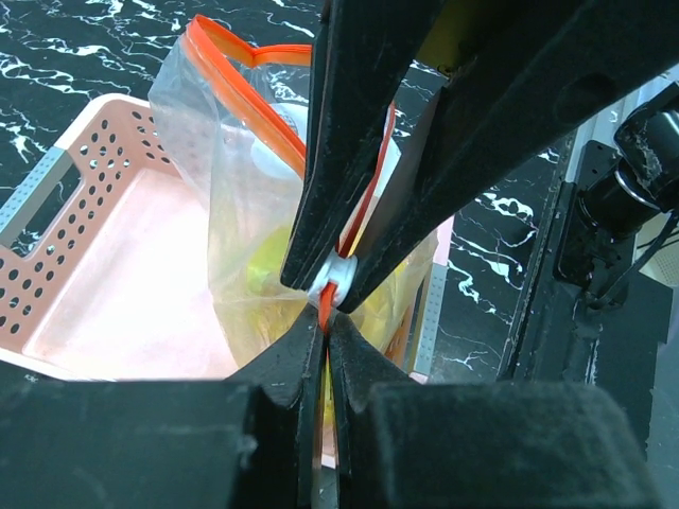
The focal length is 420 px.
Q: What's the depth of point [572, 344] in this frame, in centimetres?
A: 36.9 centimetres
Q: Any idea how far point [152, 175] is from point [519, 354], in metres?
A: 0.372 metres
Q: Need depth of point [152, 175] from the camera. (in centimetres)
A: 39.3 centimetres
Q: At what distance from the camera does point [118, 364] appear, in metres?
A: 0.312 metres
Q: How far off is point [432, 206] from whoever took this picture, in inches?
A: 3.6 inches
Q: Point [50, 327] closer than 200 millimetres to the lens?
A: no
